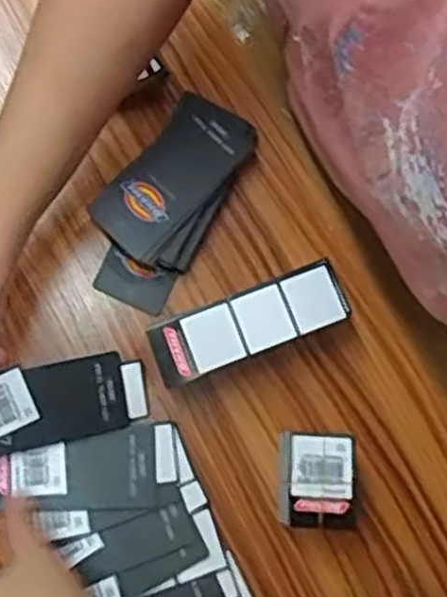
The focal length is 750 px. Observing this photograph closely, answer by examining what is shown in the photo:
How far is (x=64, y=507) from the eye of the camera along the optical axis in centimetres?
48.1

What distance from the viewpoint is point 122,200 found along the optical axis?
18.73 inches

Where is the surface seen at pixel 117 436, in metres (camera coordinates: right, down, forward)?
(-0.068, 0.086, 0.491)

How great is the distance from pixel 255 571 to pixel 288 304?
0.17 metres

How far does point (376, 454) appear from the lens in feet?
1.68

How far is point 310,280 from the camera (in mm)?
476

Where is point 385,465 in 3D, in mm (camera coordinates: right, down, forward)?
(102, 103, 512)

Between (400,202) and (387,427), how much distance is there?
0.754 feet

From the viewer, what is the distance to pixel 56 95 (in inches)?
14.28

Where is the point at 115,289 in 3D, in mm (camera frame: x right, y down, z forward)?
(-72, -7, 500)

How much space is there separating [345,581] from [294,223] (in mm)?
226

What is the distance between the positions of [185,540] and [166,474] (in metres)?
0.04

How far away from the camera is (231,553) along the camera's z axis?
1.621 feet

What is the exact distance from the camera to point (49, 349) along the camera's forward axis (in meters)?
0.50

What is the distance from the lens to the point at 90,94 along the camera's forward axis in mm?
372

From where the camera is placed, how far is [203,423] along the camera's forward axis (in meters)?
0.50

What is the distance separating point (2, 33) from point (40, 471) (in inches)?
11.64

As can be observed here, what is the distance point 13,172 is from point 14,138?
1.7cm
